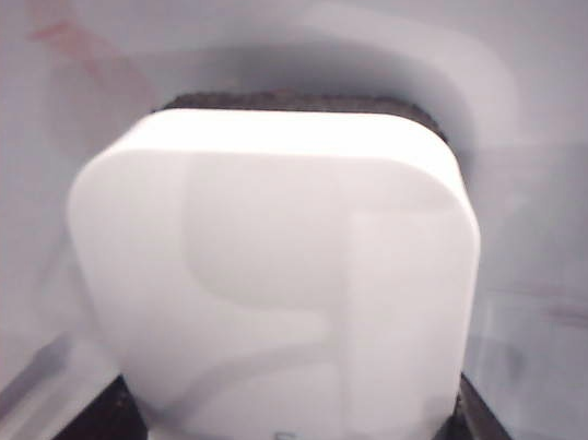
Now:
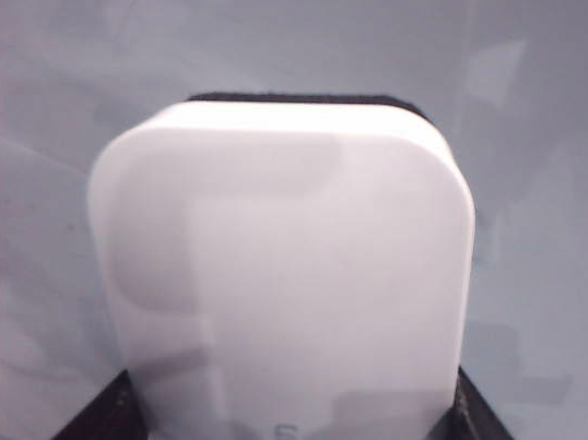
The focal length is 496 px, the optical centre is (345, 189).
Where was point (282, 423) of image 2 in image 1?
moved
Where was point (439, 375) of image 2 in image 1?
moved
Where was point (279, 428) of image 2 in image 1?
moved
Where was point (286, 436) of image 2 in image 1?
moved
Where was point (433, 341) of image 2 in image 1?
moved
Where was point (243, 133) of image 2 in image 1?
moved
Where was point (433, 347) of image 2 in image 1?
moved
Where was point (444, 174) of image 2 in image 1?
moved
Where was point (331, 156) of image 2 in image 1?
moved
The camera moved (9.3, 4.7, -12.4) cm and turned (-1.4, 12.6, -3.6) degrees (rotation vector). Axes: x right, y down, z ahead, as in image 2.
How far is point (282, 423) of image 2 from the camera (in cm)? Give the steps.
Match in image 1: it moved, so can't triangulate
Depth by eye ≈ 9.8 cm
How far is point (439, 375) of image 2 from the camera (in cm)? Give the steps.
Match in image 1: it moved, so can't triangulate
Depth by eye ≈ 9.4 cm
